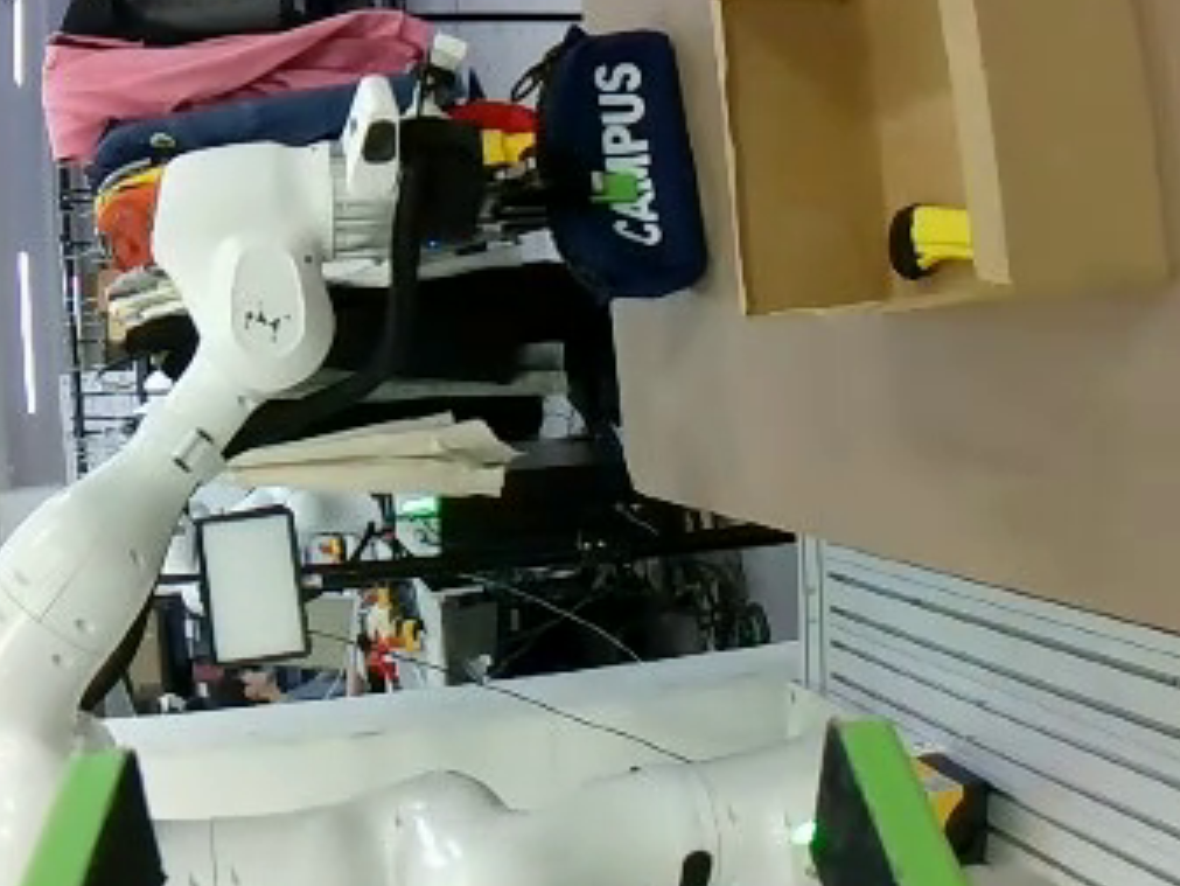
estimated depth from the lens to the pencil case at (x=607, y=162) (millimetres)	911
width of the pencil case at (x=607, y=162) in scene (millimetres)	109
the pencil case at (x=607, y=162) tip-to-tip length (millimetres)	204
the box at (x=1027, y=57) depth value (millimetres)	433
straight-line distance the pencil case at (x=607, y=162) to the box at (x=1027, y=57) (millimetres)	492
